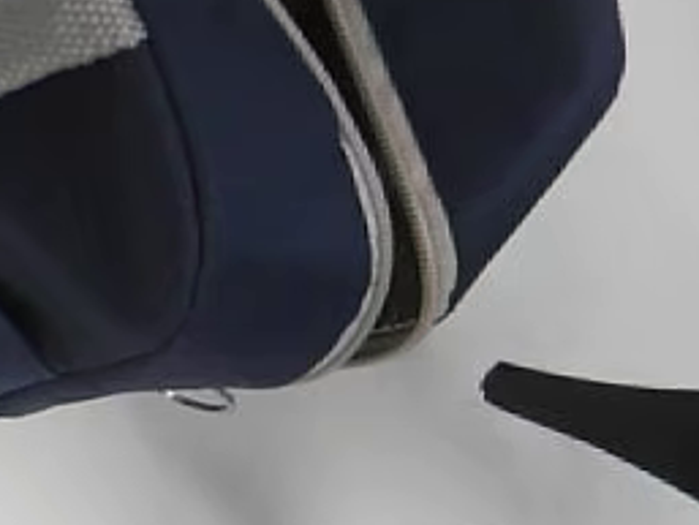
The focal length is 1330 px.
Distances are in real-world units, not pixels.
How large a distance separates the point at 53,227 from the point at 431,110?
3.05 inches

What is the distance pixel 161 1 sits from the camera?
8.28 inches

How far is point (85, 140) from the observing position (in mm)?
221

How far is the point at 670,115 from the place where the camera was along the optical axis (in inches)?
21.27

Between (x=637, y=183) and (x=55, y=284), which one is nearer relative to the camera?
(x=55, y=284)

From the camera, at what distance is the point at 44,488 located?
0.385 m

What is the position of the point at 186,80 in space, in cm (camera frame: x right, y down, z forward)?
(-2.6, -2.9, 21.1)

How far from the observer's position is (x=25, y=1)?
0.213 meters

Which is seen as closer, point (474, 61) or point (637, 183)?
point (474, 61)

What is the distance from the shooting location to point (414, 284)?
261mm

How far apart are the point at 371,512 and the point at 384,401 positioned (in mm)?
38

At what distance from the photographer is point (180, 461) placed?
16.18 inches

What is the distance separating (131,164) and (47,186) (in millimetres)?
26

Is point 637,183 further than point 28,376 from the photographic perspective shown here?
Yes

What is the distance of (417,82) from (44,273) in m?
0.081

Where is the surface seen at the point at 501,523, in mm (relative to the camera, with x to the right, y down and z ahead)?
(53, 91, 475)

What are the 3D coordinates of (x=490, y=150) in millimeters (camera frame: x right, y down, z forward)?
(27, -21, 266)

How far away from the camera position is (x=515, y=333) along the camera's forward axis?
0.489 meters

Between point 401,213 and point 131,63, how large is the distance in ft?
0.215

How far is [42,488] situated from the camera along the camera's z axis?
0.385 metres

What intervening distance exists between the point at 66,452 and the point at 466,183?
17.9cm
